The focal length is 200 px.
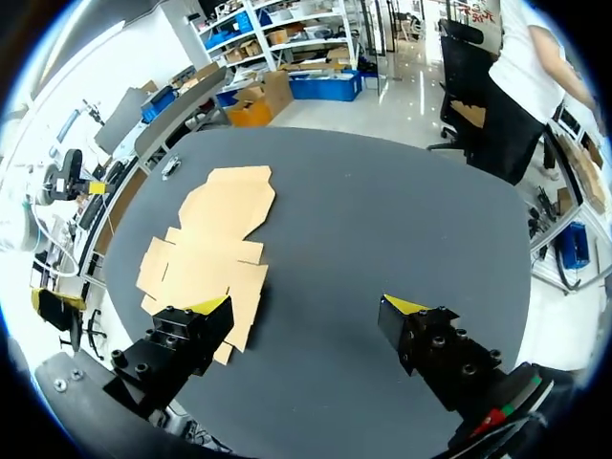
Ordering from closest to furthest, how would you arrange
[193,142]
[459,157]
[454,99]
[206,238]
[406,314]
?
[406,314], [206,238], [193,142], [454,99], [459,157]

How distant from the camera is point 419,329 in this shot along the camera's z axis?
67 mm

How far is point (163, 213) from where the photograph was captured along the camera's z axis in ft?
1.53

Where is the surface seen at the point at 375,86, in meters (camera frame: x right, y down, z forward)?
(0.773, -1.649, 1.799)

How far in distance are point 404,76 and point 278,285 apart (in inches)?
124.76

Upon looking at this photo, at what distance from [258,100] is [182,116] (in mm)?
806

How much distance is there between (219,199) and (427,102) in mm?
2321

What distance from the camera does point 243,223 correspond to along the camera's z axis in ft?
1.21

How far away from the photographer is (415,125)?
1.44m

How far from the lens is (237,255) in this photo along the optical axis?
0.34 metres

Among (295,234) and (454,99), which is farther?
(454,99)

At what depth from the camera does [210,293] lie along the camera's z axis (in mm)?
316

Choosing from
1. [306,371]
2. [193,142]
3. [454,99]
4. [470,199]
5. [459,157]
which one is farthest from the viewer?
[459,157]

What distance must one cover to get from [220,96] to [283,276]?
3.17m

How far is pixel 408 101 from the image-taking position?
5.374ft

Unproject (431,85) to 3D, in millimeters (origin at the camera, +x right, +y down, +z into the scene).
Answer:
(1652, -1927, 1789)

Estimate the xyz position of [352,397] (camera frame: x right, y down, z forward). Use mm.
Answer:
(59, 224, 195)

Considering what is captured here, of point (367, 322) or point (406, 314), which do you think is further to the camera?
point (367, 322)

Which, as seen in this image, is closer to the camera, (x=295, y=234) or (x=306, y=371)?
(x=306, y=371)

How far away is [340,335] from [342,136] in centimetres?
40.5

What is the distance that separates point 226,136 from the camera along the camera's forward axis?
0.57 meters

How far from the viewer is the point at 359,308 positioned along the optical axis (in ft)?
0.84

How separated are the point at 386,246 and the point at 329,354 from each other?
17.7 cm
